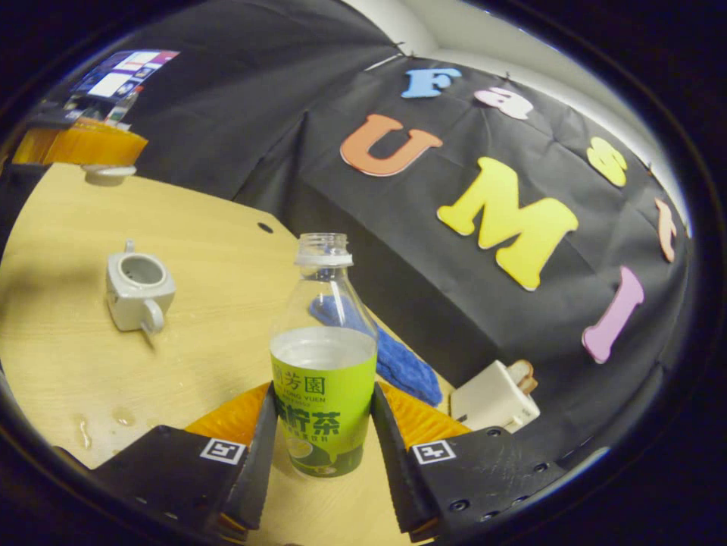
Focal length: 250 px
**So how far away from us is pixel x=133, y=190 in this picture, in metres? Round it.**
0.43 m

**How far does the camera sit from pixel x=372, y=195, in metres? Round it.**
0.76 m

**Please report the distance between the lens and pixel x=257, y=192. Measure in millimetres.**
980 mm

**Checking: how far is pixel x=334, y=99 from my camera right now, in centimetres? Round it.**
92 cm

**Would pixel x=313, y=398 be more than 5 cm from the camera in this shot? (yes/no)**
yes

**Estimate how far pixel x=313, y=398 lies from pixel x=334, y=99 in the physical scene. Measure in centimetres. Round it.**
134 cm

